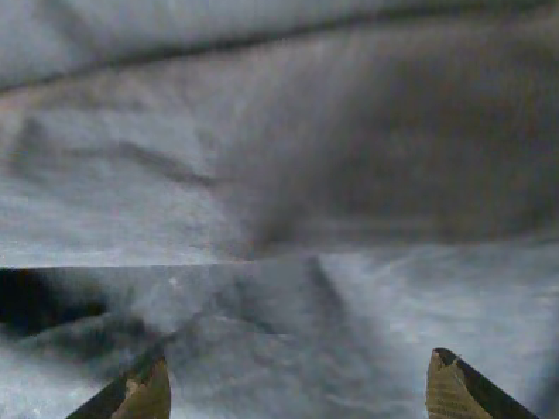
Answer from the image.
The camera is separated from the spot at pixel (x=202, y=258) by one hundred seventy-five millimetres.
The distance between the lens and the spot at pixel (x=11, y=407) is two hundred four millimetres.
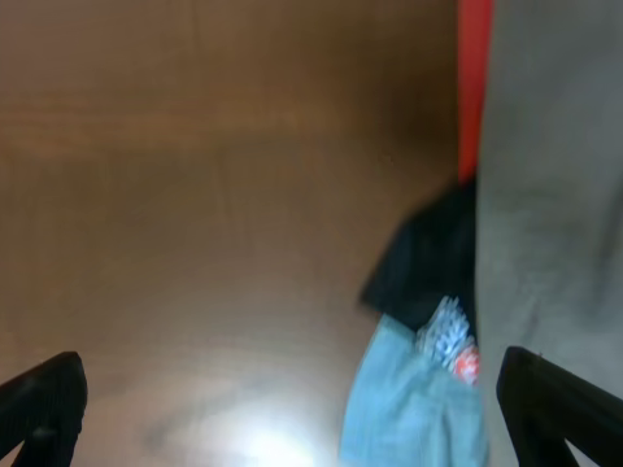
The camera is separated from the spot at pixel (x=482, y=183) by two hundred eighty-one millimetres.
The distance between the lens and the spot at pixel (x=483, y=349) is two hundred fifty-two millimetres.
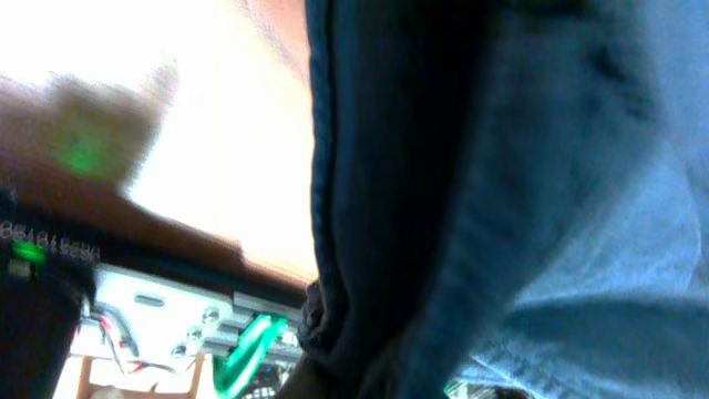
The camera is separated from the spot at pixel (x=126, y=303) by one hundred eighty-two millimetres.
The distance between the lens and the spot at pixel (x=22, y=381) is one hundred forty-one millimetres.
